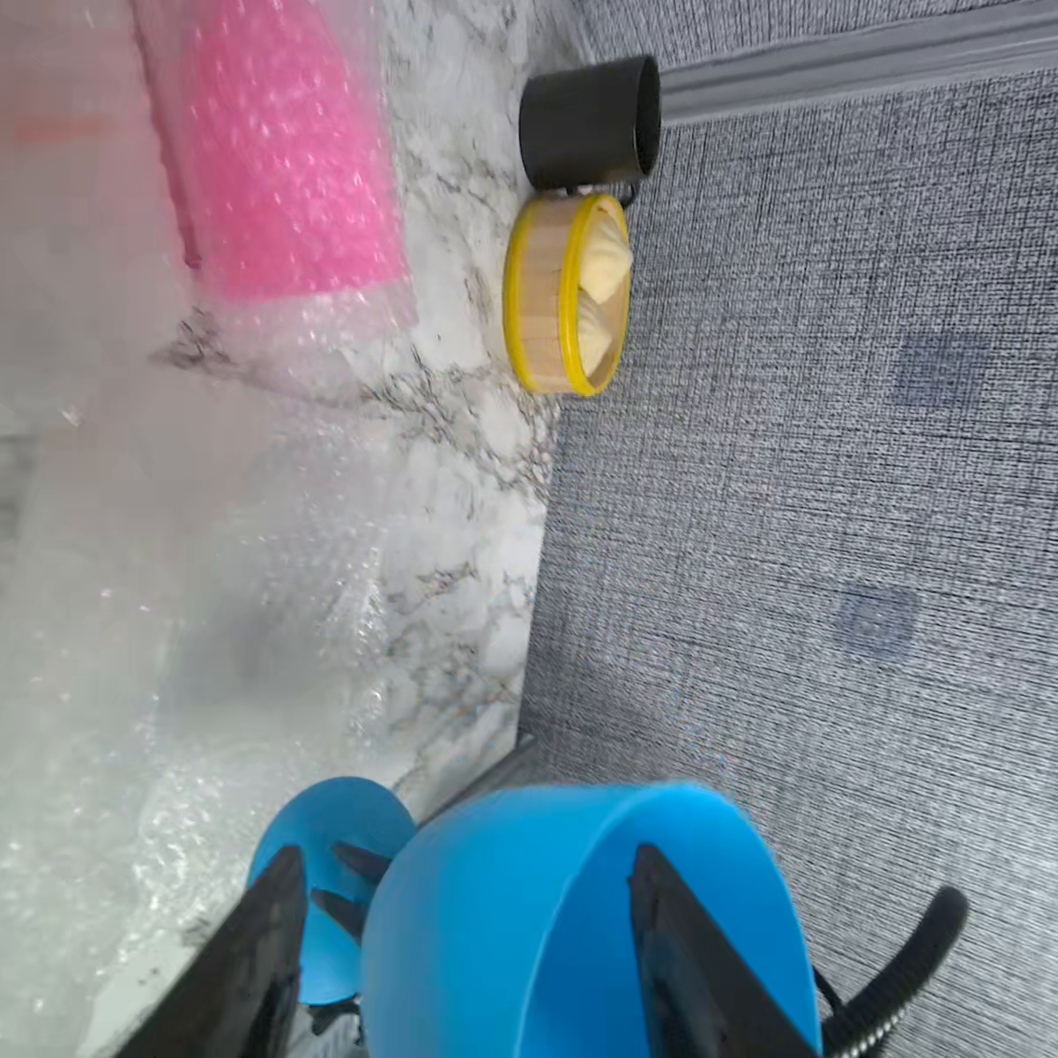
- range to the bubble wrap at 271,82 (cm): 20
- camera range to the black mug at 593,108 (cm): 45
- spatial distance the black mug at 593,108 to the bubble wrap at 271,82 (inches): 14
